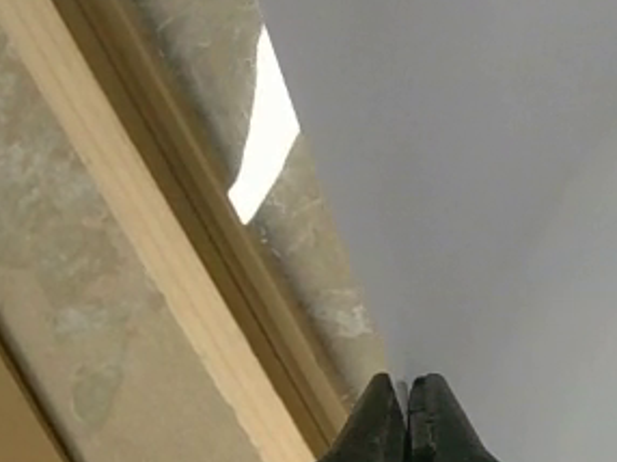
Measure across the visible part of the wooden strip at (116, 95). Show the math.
Actual span ≈ 2.6 cm
Endpoints: (63, 127), (165, 67)
Span in the image = √((165 − 63)² + (127 − 67)²) = 118 px
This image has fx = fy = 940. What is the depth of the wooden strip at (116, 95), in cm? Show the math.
Distance = focal length × actual span / span in the image = 940 × 2.6 / 118 = 20.7 cm
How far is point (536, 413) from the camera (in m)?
0.226
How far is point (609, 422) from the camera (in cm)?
22.3
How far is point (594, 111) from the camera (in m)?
0.191
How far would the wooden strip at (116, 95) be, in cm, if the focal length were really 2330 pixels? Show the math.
Distance = focal length × actual span / span in the image = 2330 × 2.6 / 118 = 51.3 cm
